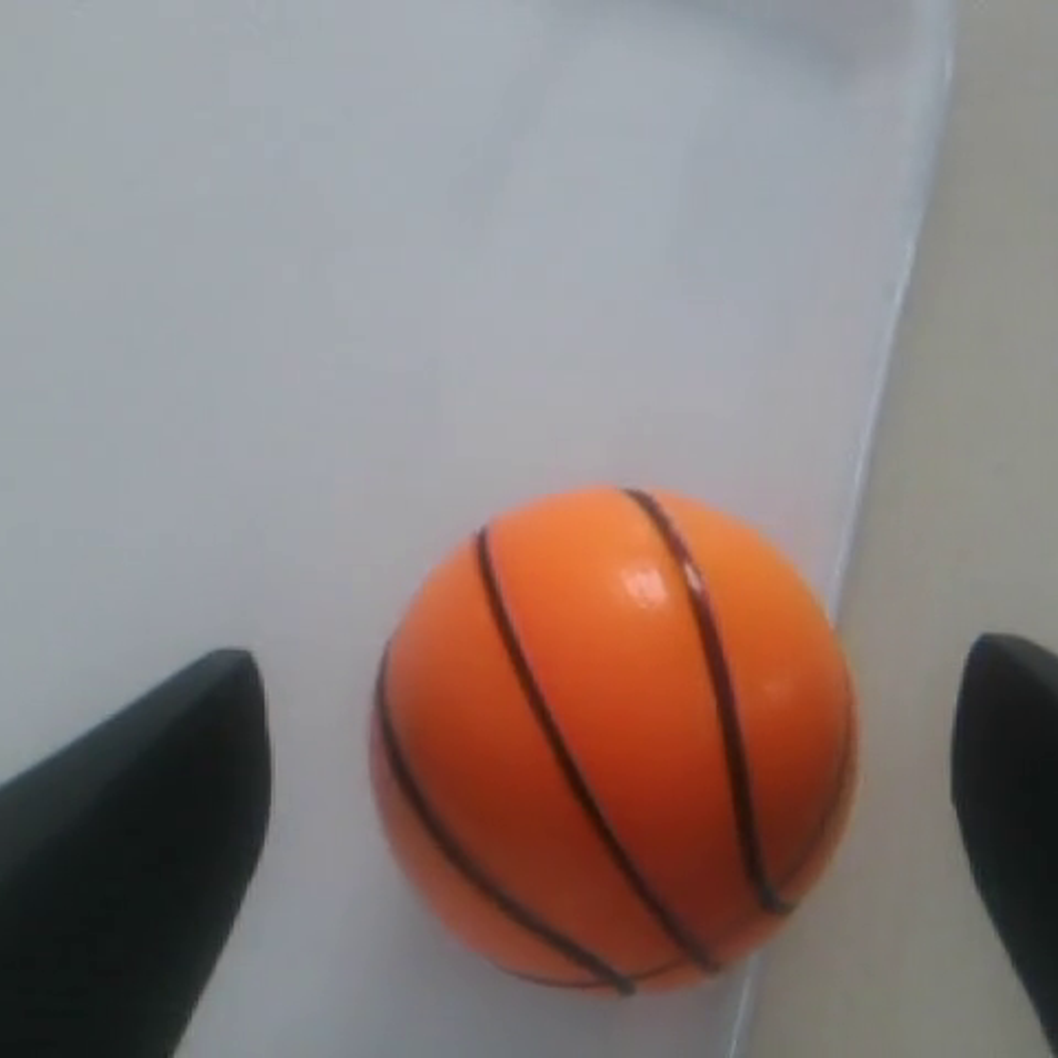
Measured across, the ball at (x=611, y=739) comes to 5.3 centimeters.
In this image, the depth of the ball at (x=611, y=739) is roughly 10.5 centimeters.
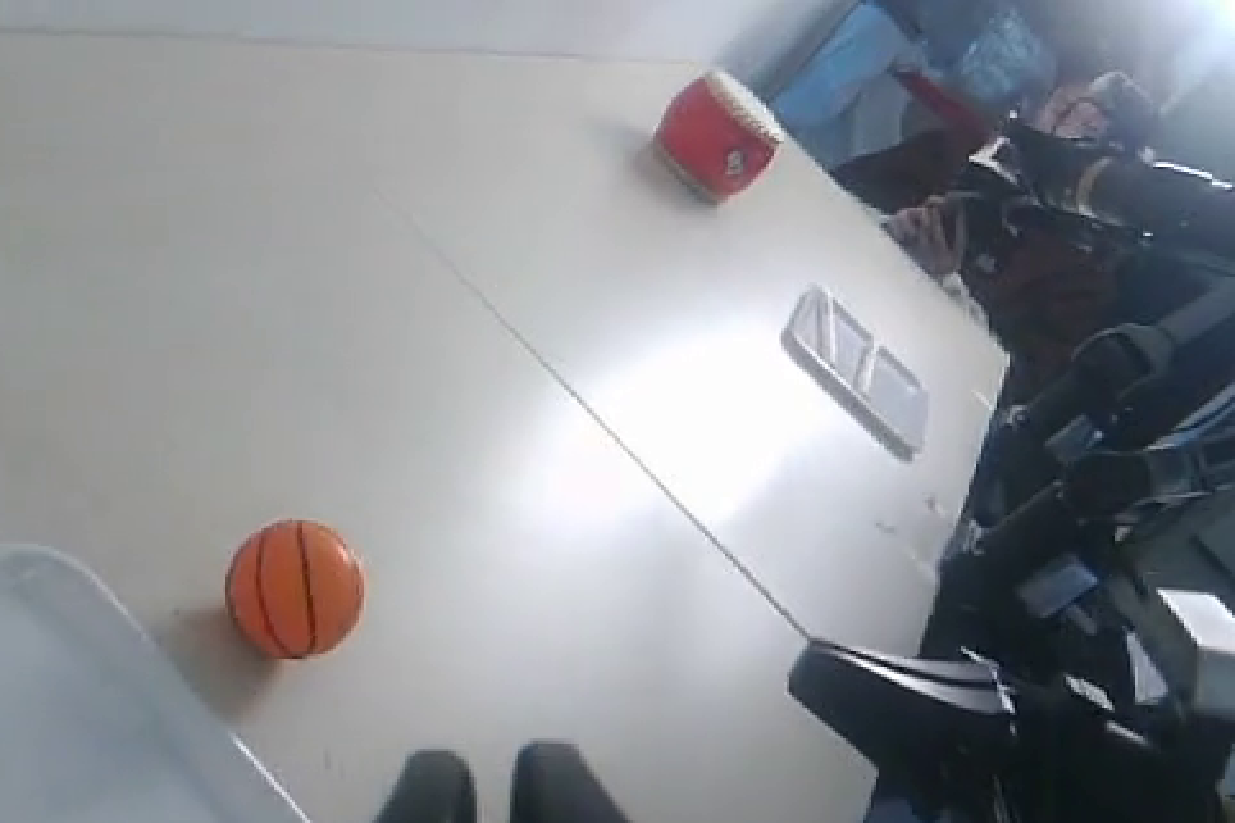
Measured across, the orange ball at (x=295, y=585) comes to 5.7 centimeters.
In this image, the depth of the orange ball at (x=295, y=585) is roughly 51.6 centimeters.
